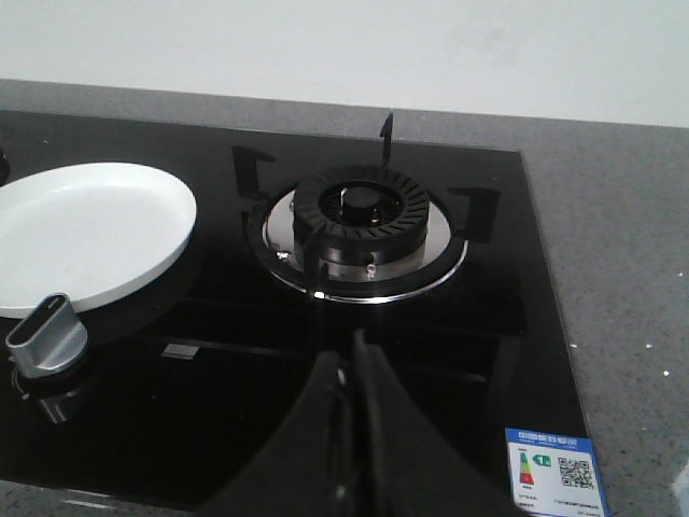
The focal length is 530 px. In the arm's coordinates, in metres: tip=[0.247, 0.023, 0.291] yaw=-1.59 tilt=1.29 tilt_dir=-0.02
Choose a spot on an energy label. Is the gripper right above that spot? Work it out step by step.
Energy label: pixel (554, 469)
Spot straight below the gripper: below the image
Offset right in the image: about 0.105 m
Offset up in the image: about 0.082 m
Image right, in the arm's axes = (cos(yaw), sin(yaw)) = (cos(-1.59), sin(-1.59)) = (-0.019, -1.000)
Image up, in the arm's axes = (-sin(yaw), cos(yaw)) = (1.000, -0.019)
Move = offset right * image right + offset up * image up = 0.105 * (-0.019, -1.000) + 0.082 * (1.000, -0.019) = (0.080, -0.107) m
New position = tip + move = (0.247, 0.023) + (0.080, -0.107) = (0.327, -0.084) m
Distance to move = sqrt(0.080^2 + (-0.107)^2) = 0.134 m
Lined up (within 0.02 m)? 0.134 >= 0.02, so no
